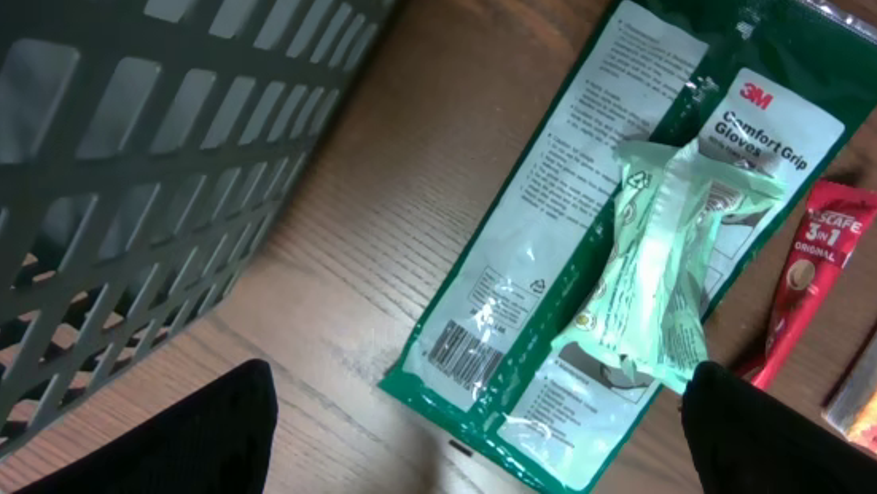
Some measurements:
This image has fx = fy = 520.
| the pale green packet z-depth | 244 millimeters |
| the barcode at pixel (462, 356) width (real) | 35 millimeters |
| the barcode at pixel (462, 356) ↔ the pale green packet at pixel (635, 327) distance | 101 millimeters |
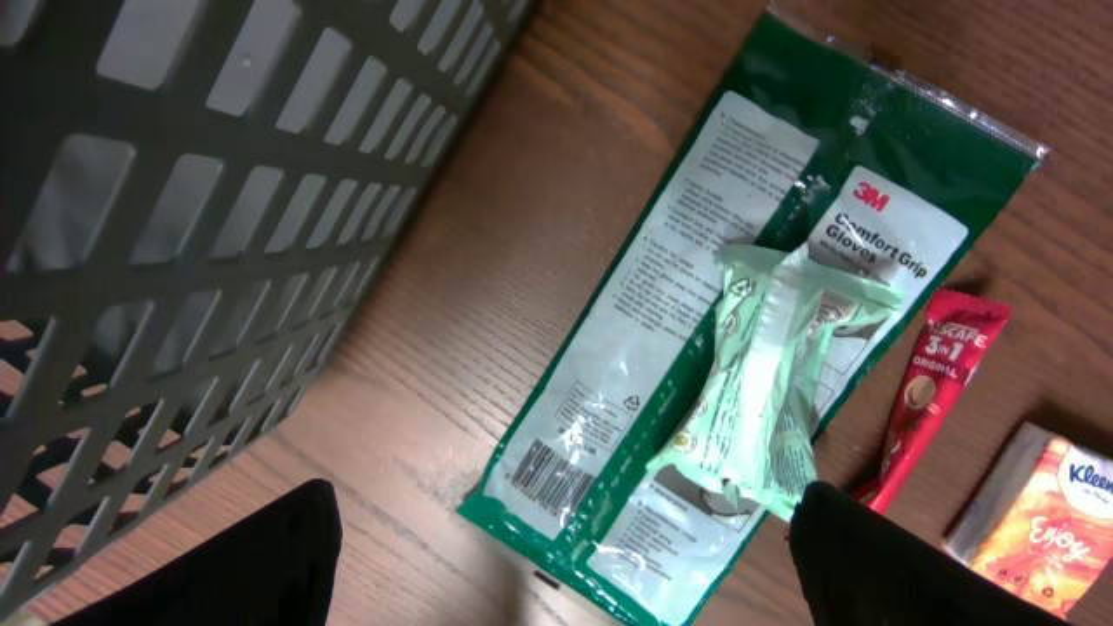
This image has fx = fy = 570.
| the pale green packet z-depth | 242 millimeters |
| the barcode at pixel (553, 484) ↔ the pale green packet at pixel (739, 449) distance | 101 millimeters |
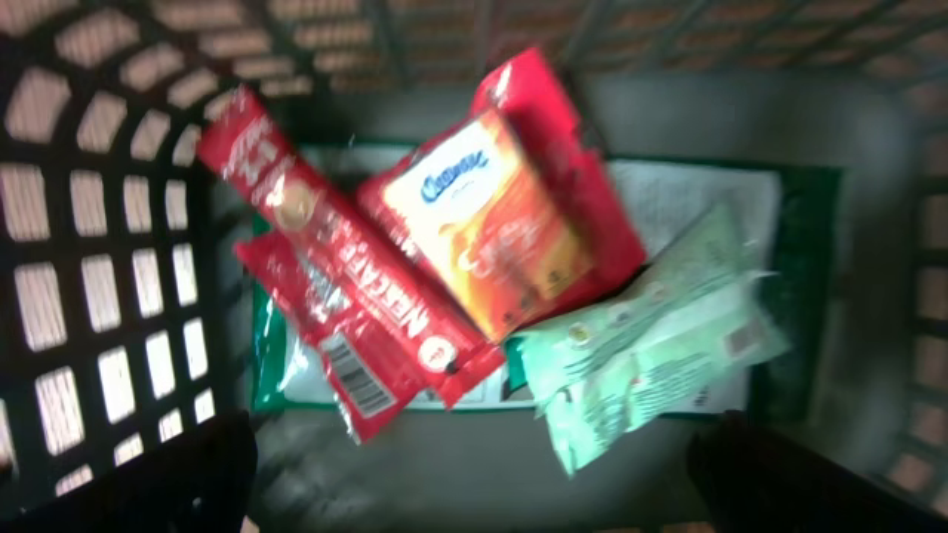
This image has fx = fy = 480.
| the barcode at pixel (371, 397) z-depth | 222 millimeters |
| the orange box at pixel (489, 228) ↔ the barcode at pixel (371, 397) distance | 102 millimeters |
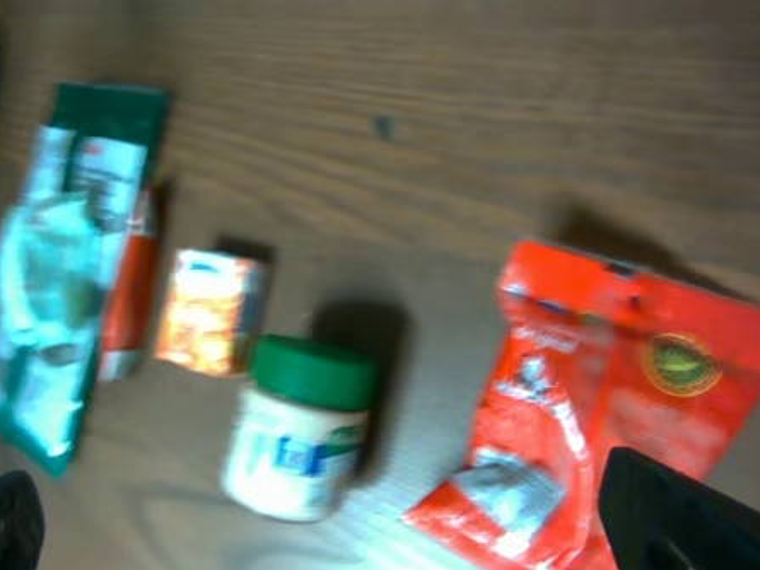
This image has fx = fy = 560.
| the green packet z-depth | 407 millimeters |
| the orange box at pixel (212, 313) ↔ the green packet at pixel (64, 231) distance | 150 millimeters |
